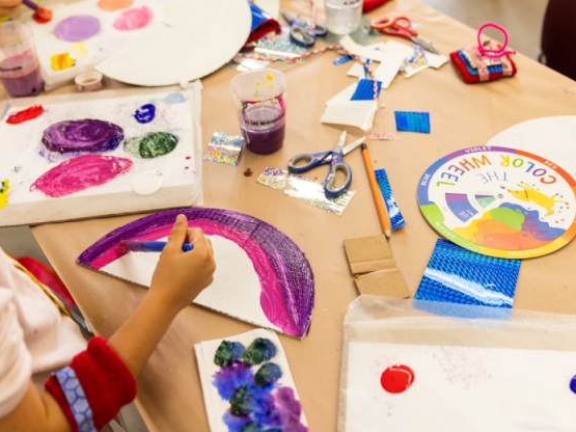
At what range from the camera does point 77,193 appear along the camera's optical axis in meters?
0.85

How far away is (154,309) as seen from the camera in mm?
630

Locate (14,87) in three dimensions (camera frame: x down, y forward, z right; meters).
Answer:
(-0.25, 1.04, -0.53)

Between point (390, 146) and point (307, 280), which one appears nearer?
point (307, 280)

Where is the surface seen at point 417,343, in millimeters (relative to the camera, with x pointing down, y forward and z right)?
(152, 626, 155)

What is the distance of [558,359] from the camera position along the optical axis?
1.97 feet

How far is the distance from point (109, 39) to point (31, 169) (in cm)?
42

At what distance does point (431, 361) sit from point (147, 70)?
80cm

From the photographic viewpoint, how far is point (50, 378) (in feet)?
1.88

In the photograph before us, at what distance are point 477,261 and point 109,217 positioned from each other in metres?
0.55

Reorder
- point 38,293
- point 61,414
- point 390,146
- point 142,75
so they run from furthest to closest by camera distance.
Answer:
1. point 142,75
2. point 390,146
3. point 38,293
4. point 61,414

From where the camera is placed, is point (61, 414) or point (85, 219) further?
point (85, 219)

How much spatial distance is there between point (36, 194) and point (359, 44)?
2.32ft

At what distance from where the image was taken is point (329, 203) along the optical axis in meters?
0.81

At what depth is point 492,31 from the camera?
2.06 m

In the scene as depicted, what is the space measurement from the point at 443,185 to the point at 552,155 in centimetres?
20

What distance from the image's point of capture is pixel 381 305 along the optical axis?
2.19 ft

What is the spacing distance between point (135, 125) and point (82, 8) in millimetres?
488

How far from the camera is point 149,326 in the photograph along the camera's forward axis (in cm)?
62

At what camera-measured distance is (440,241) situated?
0.74 meters

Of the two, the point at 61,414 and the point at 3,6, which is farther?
the point at 3,6

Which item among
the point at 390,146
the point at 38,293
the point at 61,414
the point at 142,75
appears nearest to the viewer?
the point at 61,414

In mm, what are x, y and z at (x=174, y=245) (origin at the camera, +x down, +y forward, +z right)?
(37, 669, -142)
